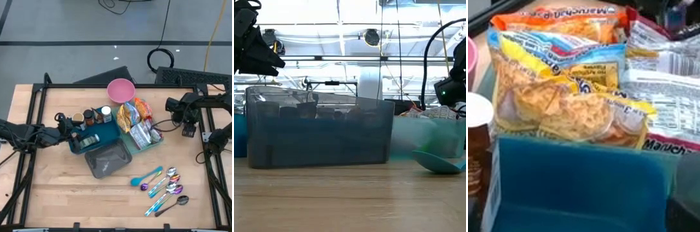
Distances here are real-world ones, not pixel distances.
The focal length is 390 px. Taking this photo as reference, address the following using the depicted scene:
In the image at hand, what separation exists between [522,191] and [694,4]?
9.16 inches

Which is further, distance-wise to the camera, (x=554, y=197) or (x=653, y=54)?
(x=653, y=54)

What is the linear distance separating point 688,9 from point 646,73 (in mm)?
77

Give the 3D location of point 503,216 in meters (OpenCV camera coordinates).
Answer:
(-0.065, 0.082, 0.307)

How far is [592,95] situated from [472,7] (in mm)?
2803

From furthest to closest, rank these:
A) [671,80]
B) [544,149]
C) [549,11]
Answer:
[549,11], [671,80], [544,149]

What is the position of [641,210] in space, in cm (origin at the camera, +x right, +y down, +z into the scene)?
(4.2, 7.1, 29.7)

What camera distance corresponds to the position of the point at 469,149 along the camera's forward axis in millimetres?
207

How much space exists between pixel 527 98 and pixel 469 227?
0.664 feet

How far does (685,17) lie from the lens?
38.7 cm

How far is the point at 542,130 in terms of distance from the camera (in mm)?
291

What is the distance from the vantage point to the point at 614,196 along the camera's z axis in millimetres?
302

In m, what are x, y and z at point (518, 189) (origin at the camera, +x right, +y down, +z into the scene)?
(-0.053, 0.059, 0.308)

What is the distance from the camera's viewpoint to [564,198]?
1.014ft

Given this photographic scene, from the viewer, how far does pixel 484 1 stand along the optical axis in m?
2.954

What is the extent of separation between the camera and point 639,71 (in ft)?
1.182

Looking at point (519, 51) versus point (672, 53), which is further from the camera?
point (672, 53)

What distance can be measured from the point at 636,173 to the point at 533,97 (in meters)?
0.092

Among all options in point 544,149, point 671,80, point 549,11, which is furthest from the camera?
point 549,11

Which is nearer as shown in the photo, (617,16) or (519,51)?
(519,51)

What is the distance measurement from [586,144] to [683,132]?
0.095m

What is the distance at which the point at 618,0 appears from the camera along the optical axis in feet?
2.259

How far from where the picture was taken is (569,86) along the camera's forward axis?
0.967 ft
